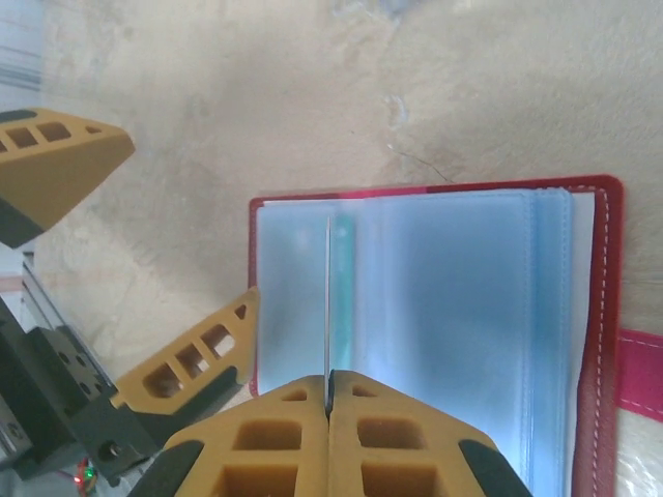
How far into the scene is pixel (241, 268), counting from the camera (mm)? Answer: The picture puts pixel (241, 268) at a depth of 229 mm.
Estimate the camera's range to pixel (603, 191). Report lengths in mm. Answer: The camera is separated from pixel (603, 191) by 111 mm.
What's the camera depth reading for pixel (84, 250) (mm)? Answer: In this image, the depth of pixel (84, 250) is roughly 417 mm.
the depth at pixel (467, 106) (mm)? Answer: Seen from the camera, pixel (467, 106) lies at a depth of 138 mm.
Estimate the real-world distance between pixel (241, 268) and pixel (467, 106). Report lengths in mm. Answer: In the real scene, pixel (241, 268) and pixel (467, 106) are separated by 146 mm, point to point.
